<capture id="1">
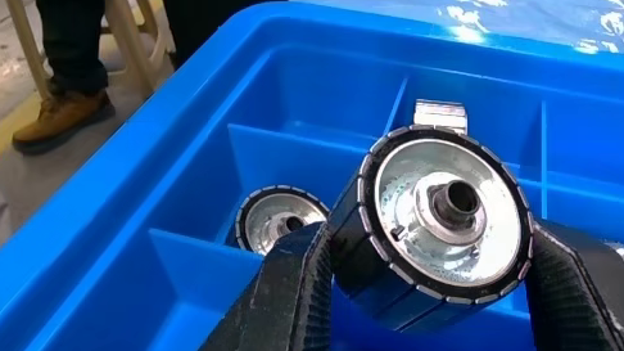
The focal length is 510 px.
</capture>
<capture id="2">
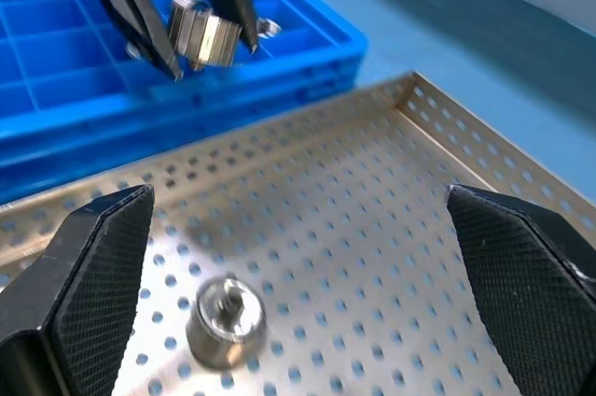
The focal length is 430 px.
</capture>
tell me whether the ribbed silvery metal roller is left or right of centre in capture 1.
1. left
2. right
2
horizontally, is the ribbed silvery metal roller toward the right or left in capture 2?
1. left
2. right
1
